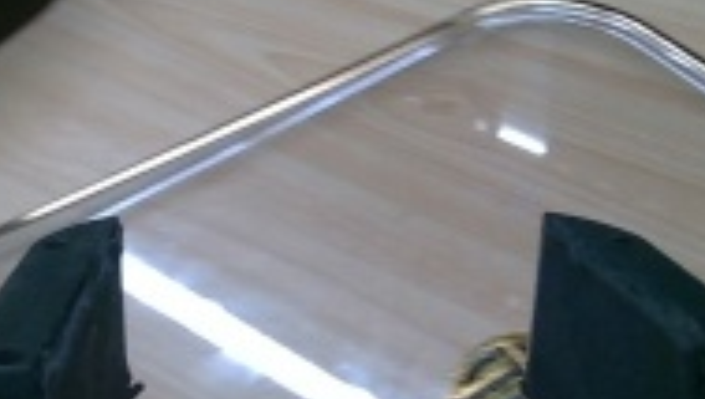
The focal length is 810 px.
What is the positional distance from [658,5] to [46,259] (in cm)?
24.7

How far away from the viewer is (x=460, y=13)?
28.1 cm

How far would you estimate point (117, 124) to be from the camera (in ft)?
0.81

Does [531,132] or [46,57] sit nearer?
[531,132]

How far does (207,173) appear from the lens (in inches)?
9.17

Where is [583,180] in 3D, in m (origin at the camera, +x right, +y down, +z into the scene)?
(0.062, -0.005, 0.228)

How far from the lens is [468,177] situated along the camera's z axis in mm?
230

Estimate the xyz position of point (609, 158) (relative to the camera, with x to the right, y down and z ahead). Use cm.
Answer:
(7.0, -1.1, 23.4)

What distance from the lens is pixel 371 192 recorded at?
0.23 metres

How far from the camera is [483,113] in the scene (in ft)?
0.81

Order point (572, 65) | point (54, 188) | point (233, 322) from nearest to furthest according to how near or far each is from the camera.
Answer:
point (233, 322), point (54, 188), point (572, 65)

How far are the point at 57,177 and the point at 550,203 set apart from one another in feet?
0.46

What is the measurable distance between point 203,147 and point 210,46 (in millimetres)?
50

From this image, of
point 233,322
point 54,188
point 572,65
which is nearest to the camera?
point 233,322

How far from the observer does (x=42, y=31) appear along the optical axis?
11.17 inches

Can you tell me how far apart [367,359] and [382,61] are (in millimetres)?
110

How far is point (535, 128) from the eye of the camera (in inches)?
9.52

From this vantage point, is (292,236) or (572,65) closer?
(292,236)

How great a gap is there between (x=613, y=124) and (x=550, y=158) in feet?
0.08

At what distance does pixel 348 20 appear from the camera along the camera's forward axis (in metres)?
0.28

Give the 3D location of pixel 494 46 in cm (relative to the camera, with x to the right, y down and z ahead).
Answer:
(4.5, -4.9, 26.8)

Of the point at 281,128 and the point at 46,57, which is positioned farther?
the point at 46,57

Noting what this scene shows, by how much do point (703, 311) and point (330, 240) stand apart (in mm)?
143
